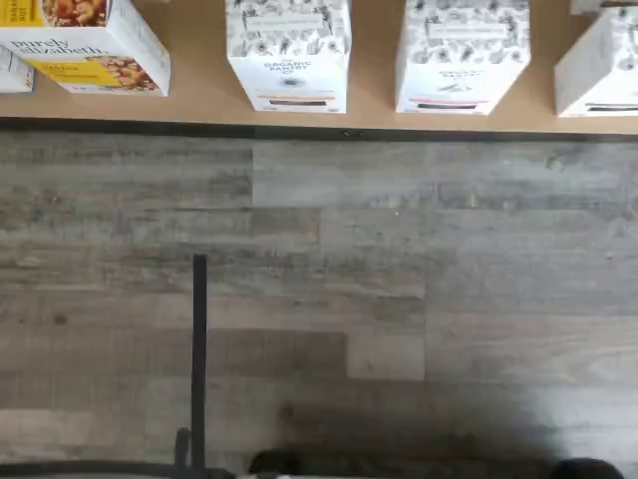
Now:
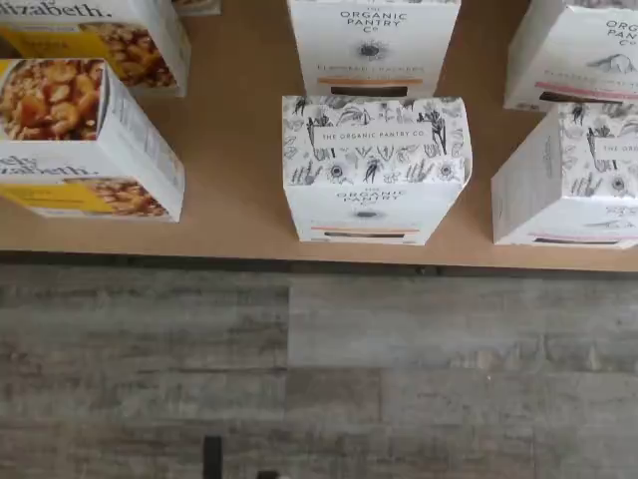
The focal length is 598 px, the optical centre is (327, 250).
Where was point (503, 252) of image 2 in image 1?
[403, 119]
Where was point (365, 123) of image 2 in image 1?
[279, 14]
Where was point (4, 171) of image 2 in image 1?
[46, 51]
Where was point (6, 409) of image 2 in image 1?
[51, 236]
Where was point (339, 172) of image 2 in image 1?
[263, 47]
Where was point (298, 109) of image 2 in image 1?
[236, 5]
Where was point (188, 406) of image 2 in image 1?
[182, 234]
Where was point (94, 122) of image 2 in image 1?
[104, 14]
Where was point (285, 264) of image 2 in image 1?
[249, 133]
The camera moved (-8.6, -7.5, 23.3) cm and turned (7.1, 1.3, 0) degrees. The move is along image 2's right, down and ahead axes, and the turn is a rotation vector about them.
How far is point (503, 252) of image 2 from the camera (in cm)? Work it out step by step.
Match in image 1: (403, 119)
Lens distortion: small
Corrected for the turn = (403, 119) rotated by (-7.1, -1.3, 0) degrees = (388, 195)
Shift in x = 388 - 503 = -115 px
Pixels from centre = 388 - 327 = 61 px
Depth = (focal length * move right - pixels from centre * move ahead) / shift = (598 * (-8.6) - 61 * 23.3) / (-115) = (-5142.8 - 1421.3) / (-115) = -6564.1 / (-115) = 57.1 cm
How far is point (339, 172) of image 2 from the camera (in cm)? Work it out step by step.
Match in image 1: (263, 47)
Lens distortion: small
Corrected for the turn = (263, 47) rotated by (-7.1, -1.3, 0) degrees = (252, 126)
Shift in x = 252 - 339 = -87 px
Pixels from centre = 252 - 327 = -75 px
Depth = (focal length * move right - pixels from centre * move ahead) / shift = (598 * (-8.6) - (-75) * 23.3) / (-87) = (-5142.8 - (-1747.5)) / (-87) = -3395.3 / (-87) = 39.0 cm
